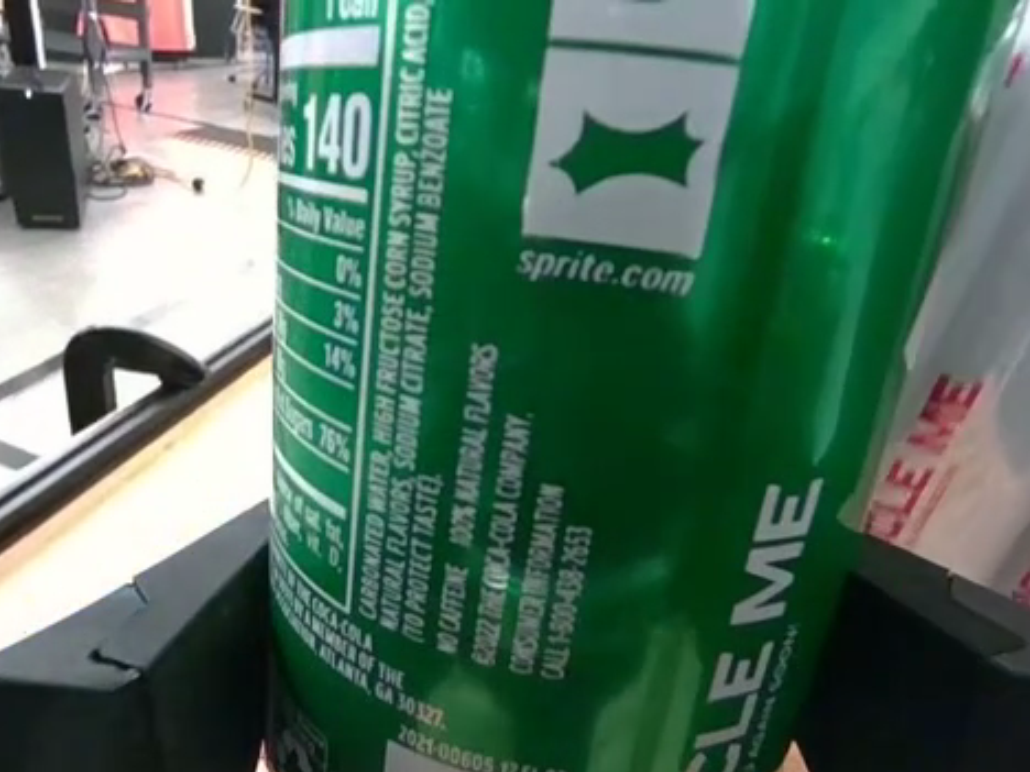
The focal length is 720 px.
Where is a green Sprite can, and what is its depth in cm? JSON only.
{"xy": [617, 188], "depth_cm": 5.2}
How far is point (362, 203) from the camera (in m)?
0.06
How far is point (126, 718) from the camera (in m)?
0.06
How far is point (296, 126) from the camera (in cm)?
6.3
